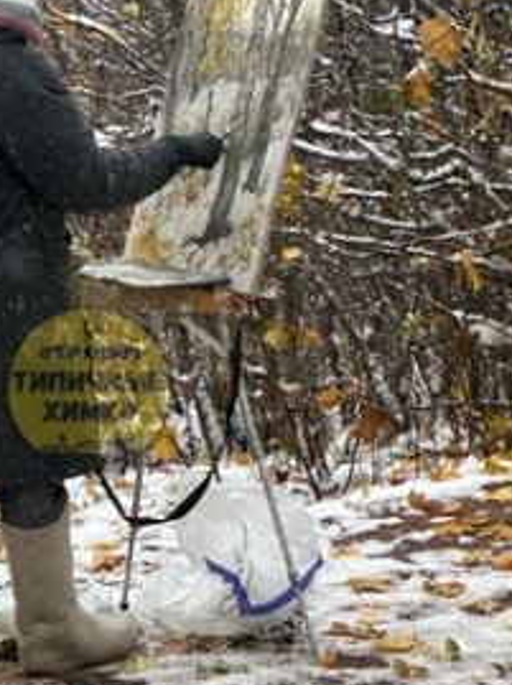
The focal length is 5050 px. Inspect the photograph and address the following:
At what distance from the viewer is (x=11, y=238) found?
1374 centimetres

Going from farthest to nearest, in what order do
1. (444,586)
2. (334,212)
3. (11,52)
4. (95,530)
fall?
(334,212)
(95,530)
(444,586)
(11,52)

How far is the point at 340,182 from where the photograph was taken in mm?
22598

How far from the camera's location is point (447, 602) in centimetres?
1614

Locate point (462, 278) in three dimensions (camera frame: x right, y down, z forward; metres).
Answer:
(0.95, -0.29, 23.29)

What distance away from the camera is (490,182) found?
2208cm

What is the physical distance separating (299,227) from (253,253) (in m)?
8.42

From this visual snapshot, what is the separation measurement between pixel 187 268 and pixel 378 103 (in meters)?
7.33

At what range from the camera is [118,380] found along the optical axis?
73.6 ft

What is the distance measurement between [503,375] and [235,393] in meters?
10.4

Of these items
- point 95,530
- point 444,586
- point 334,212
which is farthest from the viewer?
point 334,212

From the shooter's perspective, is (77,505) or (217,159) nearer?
(217,159)

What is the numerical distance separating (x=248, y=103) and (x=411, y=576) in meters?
2.62

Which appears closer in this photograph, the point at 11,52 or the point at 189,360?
the point at 11,52

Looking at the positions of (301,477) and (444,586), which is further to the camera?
(301,477)

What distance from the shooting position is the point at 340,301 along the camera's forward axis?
2542 cm

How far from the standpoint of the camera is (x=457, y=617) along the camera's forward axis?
15.7 m

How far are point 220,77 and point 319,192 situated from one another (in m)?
6.75

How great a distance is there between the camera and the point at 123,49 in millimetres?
23575

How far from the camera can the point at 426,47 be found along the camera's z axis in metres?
17.5

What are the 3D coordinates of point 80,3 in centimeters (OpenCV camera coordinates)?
(-88, -169, 2523)

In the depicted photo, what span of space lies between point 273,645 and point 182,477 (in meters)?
5.15

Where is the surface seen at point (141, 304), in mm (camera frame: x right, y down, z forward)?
(-328, -109, 14447)
